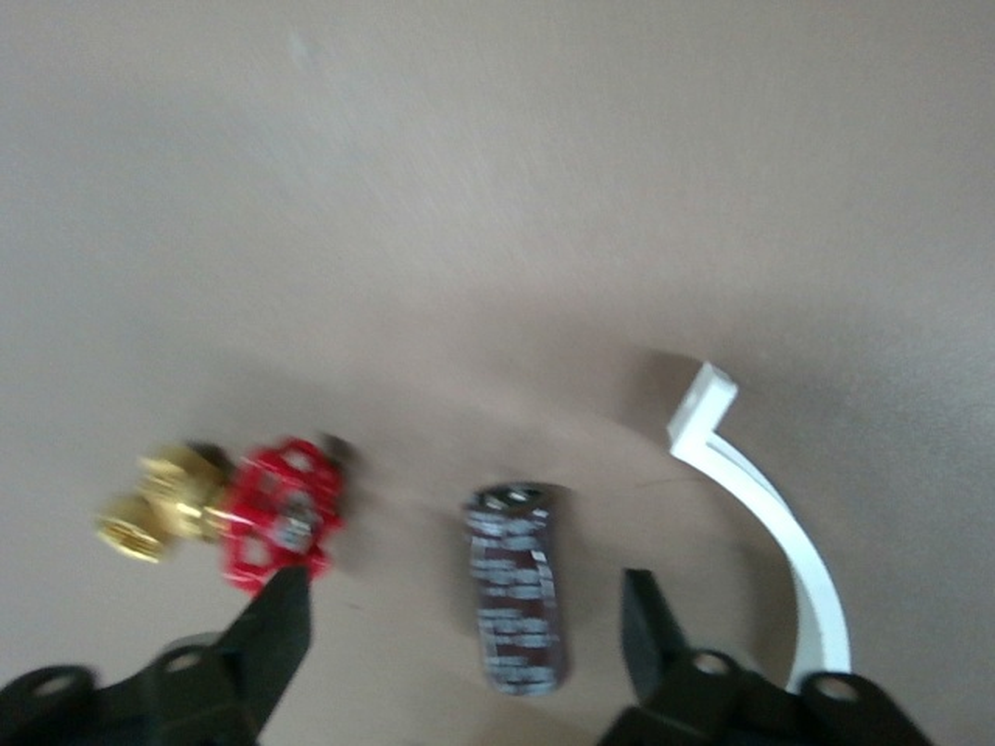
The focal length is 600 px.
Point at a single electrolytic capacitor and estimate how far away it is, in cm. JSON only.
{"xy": [515, 586], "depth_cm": 17.9}
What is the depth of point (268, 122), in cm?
19.8
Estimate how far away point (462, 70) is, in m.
0.18
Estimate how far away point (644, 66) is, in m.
0.18
